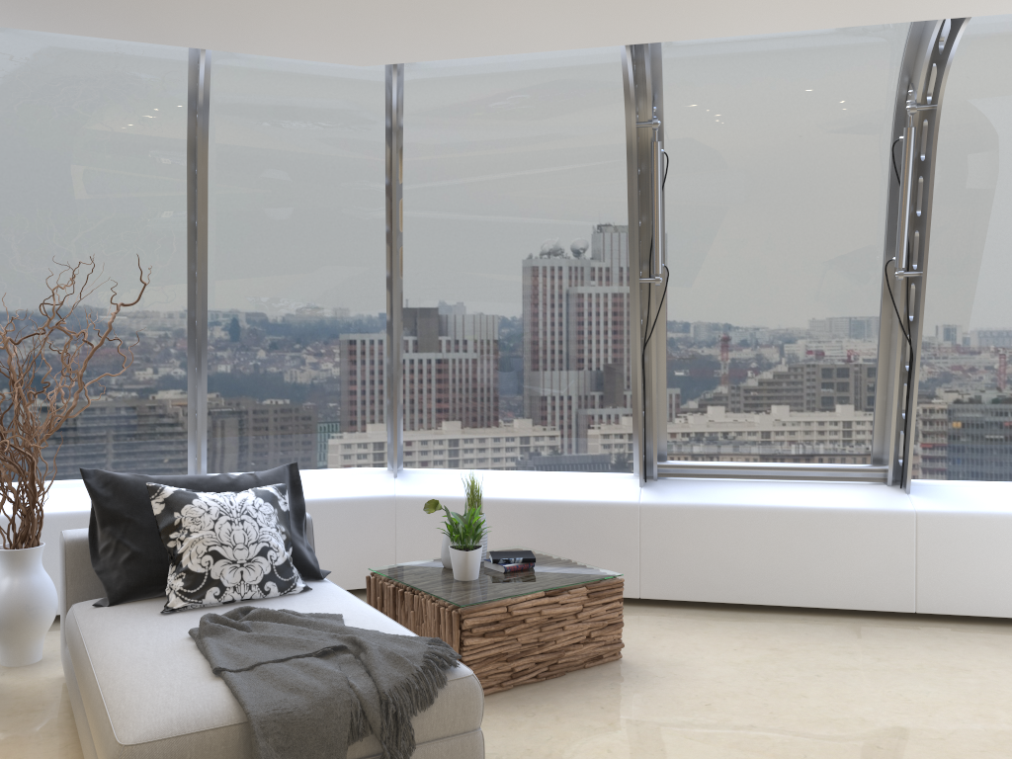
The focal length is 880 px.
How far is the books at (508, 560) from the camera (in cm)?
447.6
